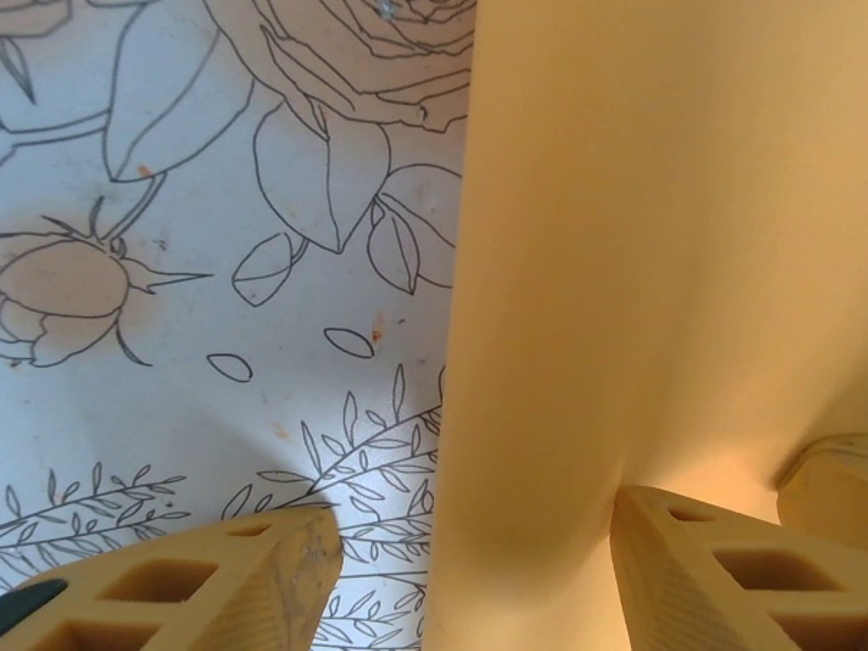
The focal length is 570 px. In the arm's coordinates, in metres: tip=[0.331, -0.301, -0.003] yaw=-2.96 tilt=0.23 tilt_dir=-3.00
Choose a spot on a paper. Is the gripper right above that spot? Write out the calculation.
Paper: pixel (230, 137)
Spot straight below the gripper: (463, 517)
Offset right in the image ≈ -0.026 m
Offset up in the image ≈ 0.063 m
Image right, in the arm's axes = (cos(yaw), sin(yaw)) = (cos(-2.96), sin(-2.96)) = (-0.984, -0.181)
Image up, in the arm's axes = (-sin(yaw), cos(yaw)) = (0.181, -0.984)
Move = offset right × image right + offset up × image up = -0.026 × (-0.984, -0.181) + 0.063 × (0.181, -0.984) = (0.037, -0.057) m
Target = tip + move = (0.331, -0.301) + (0.037, -0.057) = (0.368, -0.358) m
Distance to move = √(0.037² + (-0.057)²) = 0.068 m
Lined up (within 0.02 m)? 0.068 ≥ 0.02, so no
